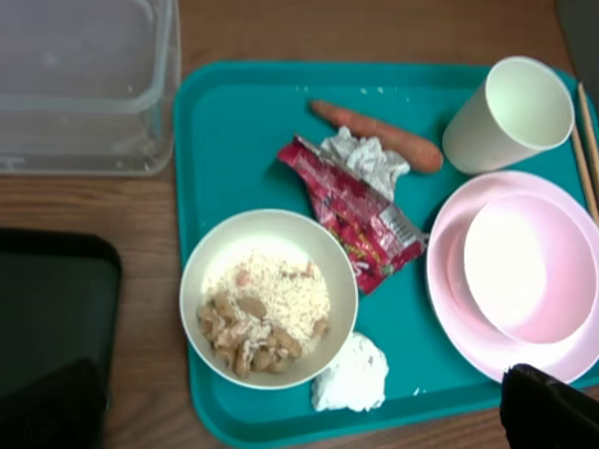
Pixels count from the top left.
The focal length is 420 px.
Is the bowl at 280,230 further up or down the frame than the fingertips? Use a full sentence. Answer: The bowl at 280,230 is further up in the frame.
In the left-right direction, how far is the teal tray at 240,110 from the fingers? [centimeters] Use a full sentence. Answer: The side offset from the fingertips to the teal tray at 240,110 works out to 5.5 cm left.
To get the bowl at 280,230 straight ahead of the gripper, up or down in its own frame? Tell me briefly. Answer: It's down in the gripper's frame.
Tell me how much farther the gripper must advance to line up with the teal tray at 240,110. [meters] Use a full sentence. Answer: Along where the gripper points, the separation between its tips and the teal tray at 240,110 is 0.295 m.
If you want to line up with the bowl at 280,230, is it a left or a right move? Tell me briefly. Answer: The bowl at 280,230 lies to the gripper's left.
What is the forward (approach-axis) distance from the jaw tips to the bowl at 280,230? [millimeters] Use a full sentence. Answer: The bowl at 280,230 lies ahead of the gripper tips, along the gripper axis, by 205 mm.
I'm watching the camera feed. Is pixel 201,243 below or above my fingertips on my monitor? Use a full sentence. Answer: Pixel 201,243 appears above the fingertips in the photo.
